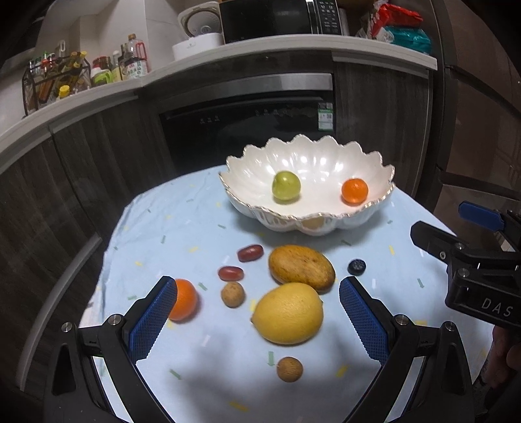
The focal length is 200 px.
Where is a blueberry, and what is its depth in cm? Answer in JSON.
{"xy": [357, 266], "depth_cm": 20.5}
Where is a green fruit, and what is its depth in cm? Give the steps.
Position in the image: (285, 187)
Endpoints: (286, 170), (286, 200)
Size in pixels = 200 - 170 = 30 px
Actual size ≈ 4.7 cm
Distance from the camera = focal length × actual size / size in pixels = 200 × 4.7 / 30 = 31.3 cm
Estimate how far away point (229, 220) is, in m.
0.320
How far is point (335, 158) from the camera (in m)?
0.379
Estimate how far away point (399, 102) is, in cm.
39.7
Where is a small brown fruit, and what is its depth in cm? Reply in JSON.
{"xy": [290, 369], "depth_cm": 12.7}
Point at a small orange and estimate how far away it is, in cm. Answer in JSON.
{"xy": [185, 304], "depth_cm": 17.8}
